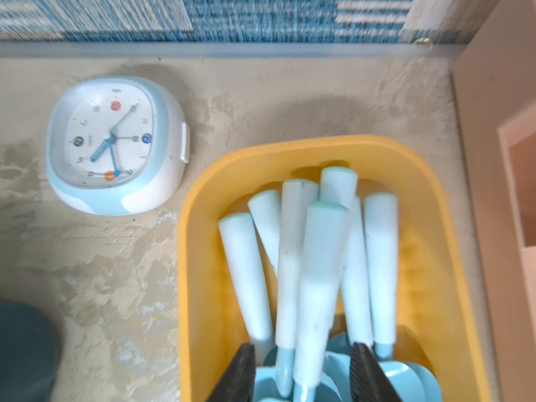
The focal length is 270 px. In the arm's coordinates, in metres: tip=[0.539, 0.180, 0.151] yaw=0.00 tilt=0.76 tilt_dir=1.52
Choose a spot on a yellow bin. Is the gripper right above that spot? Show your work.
Yellow bin: at (189, 286)
Spot straight below the gripper: (298, 338)
Gap right in the image ≈ -0.064 m
Gap up in the image ≈ 0.027 m
Image right, in the arm's axes = (cos(yaw), sin(yaw)) = (cos(0.00), sin(0.00)) = (1.000, 0.000)
Image up, in the arm's axes = (-sin(yaw), cos(yaw)) = (0.000, 1.000)
Move = gap right × image right + gap up × image up = -0.064 × (1.000, 0.000) + 0.027 × (0.000, 1.000) = (-0.064, 0.027) m
New position = tip + move = (0.539, 0.180) + (-0.064, 0.027) = (0.475, 0.207) m
Length of the move = √((-0.064)² + 0.027²) = 0.069 m
Lined up (within 0.02 m)? 0.069 ≥ 0.02, so no
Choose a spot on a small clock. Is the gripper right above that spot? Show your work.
Small clock: at (116, 146)
Spot straight below the gripper: (298, 338)
Gap right in the image ≈ -0.142 m
Gap up in the image ≈ 0.125 m
Image right, in the arm's axes = (cos(yaw), sin(yaw)) = (cos(0.00), sin(0.00)) = (1.000, 0.000)
Image up, in the arm's axes = (-sin(yaw), cos(yaw)) = (0.000, 1.000)
Move = gap right × image right + gap up × image up = -0.142 × (1.000, 0.000) + 0.125 × (0.000, 1.000) = (-0.142, 0.125) m
New position = tip + move = (0.539, 0.180) + (-0.142, 0.125) = (0.397, 0.305) m
Length of the move = √((-0.142)² + 0.125²) = 0.189 m
Lined up (within 0.02 m)? 0.189 ≥ 0.02, so no
